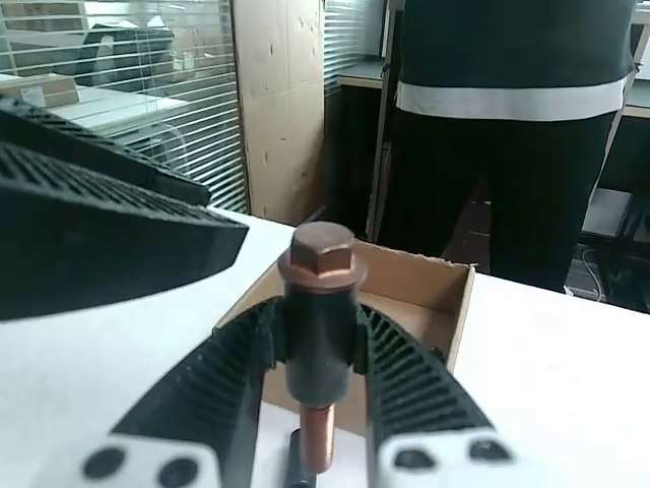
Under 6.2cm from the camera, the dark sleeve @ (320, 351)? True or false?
false
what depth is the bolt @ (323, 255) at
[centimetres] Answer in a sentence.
From the lens, the bolt @ (323, 255) is about 11.2cm away.
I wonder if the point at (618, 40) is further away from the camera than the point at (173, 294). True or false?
true
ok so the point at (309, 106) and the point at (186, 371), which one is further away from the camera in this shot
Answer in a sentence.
Of the point at (309, 106) and the point at (186, 371), the more distant from the viewpoint is the point at (309, 106).
